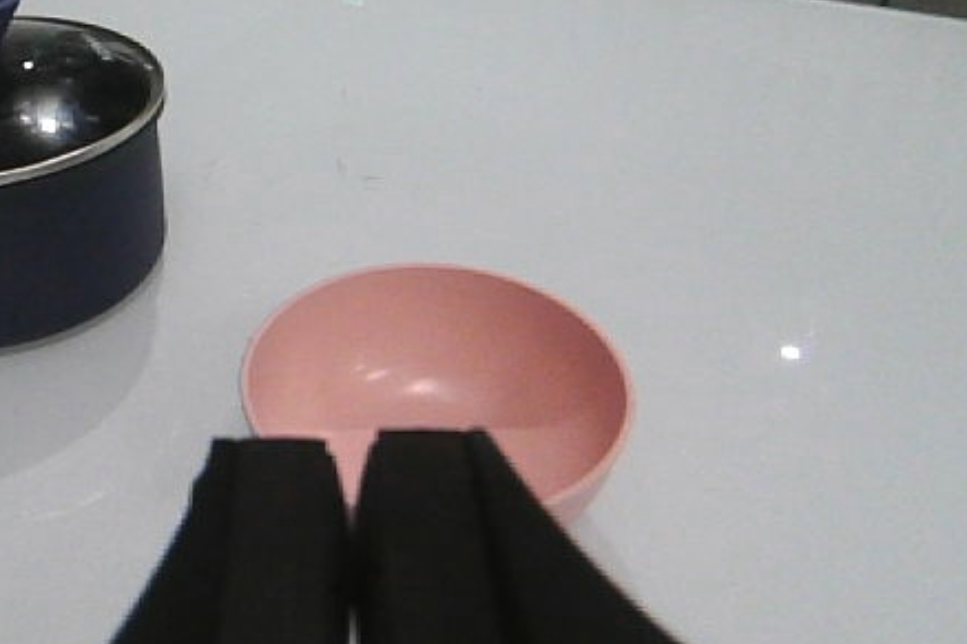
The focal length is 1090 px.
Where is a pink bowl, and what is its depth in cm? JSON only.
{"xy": [456, 348], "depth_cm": 43.5}
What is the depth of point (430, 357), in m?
0.438
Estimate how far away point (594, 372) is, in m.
0.389
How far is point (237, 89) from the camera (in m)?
0.699
